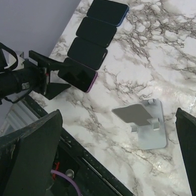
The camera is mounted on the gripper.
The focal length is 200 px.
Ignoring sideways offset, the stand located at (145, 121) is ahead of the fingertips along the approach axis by 13.3 cm.
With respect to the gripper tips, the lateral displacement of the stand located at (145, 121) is 4.7 cm right.
